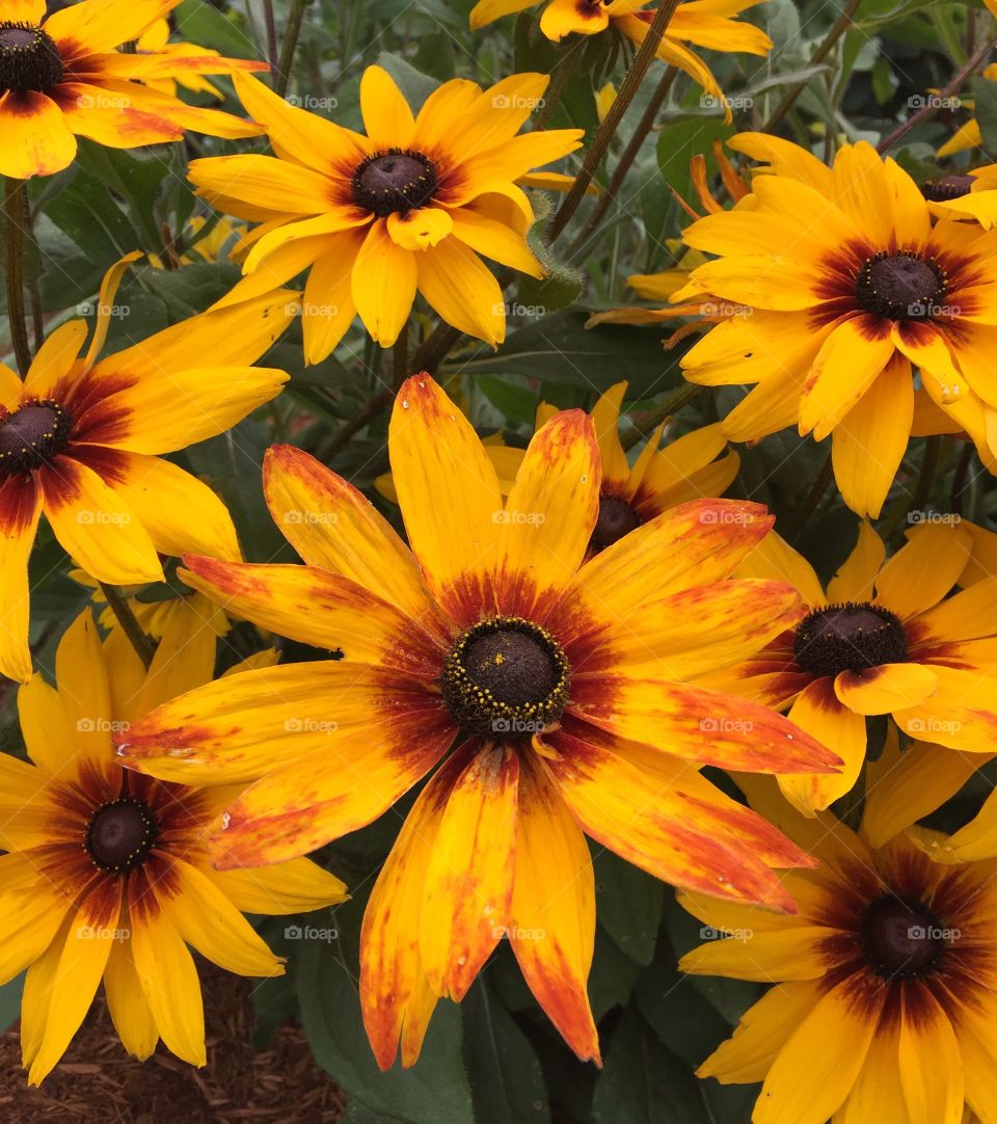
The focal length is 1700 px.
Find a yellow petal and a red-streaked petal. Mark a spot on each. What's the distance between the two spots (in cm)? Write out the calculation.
Yellow petal: at (468, 874), depth ~ 28.1 cm
Red-streaked petal: at (554, 908), depth ~ 28.8 cm
Offset across the image ~ 1.6 cm
Depth offset = 28.8 - 28.1 = 0.7 cm
Distance = sqrt(offset across the image**2 + depth offset**2) = sqrt(1.6**2 + 0.7**2) = 1.7 cm
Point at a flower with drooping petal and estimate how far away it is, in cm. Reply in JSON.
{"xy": [492, 706], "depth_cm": 29.7}
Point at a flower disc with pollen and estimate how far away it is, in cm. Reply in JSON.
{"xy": [506, 677], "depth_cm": 29.8}
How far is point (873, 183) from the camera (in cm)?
37.4
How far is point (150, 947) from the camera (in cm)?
34.3
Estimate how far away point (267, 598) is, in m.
0.29
